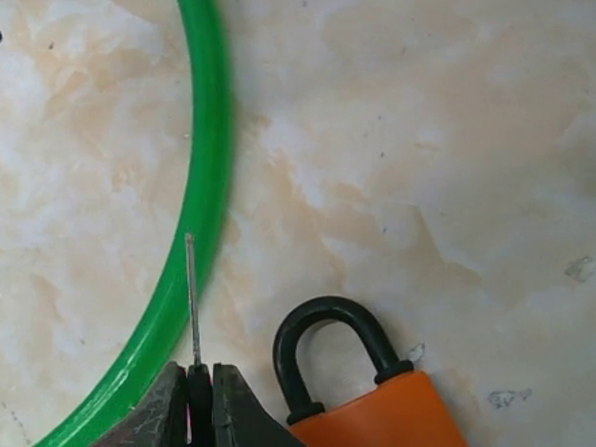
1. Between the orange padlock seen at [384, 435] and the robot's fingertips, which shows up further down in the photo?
the orange padlock seen at [384, 435]
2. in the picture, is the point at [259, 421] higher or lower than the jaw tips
lower
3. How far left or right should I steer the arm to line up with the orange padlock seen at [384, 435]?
44 millimetres right
